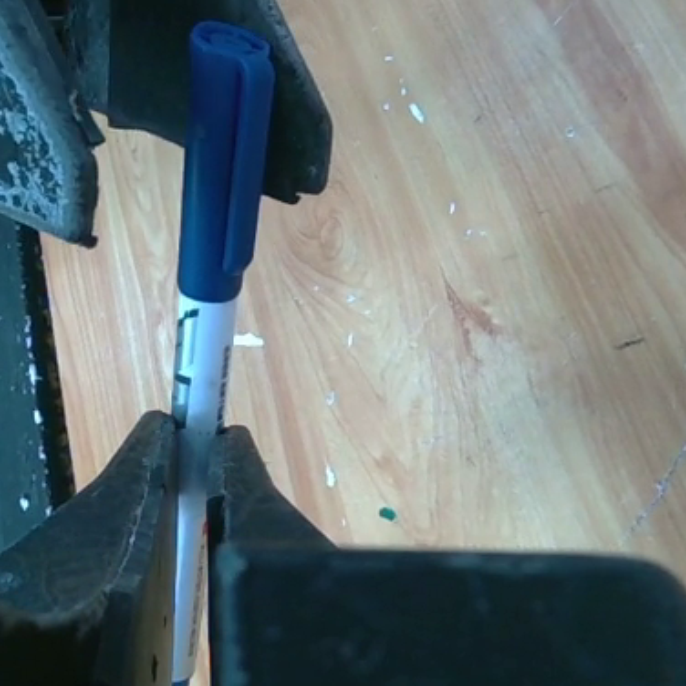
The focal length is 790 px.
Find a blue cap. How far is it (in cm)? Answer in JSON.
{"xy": [223, 145], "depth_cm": 10.2}
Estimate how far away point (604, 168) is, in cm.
21.6
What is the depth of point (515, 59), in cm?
24.0
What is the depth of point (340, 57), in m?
0.29
